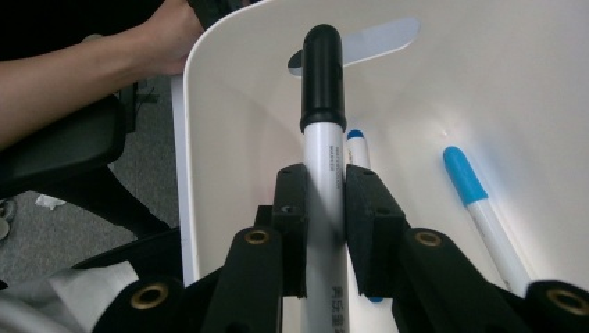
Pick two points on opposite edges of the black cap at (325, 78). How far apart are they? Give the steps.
Actual span ≈ 1.6 cm
Edge pixels: (303, 78), (342, 78)
Span in pixels = 342 - 303 = 39 px
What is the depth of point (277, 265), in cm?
6.1
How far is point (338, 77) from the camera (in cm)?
12.3
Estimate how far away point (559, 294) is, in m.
0.06
